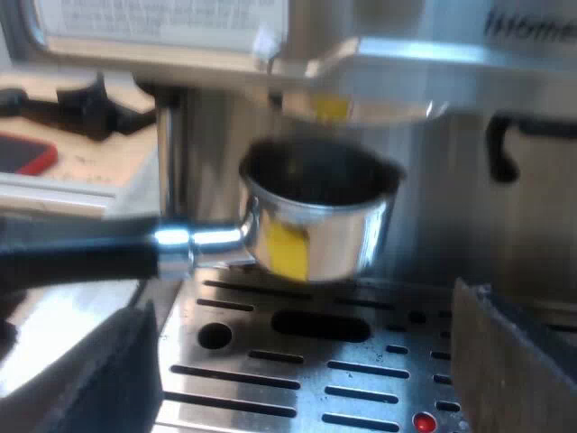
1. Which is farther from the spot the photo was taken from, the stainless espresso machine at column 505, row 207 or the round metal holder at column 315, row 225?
the stainless espresso machine
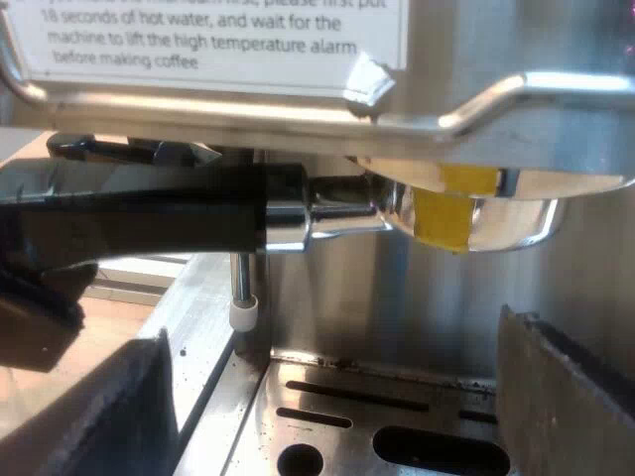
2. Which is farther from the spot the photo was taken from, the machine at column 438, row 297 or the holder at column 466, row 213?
the machine
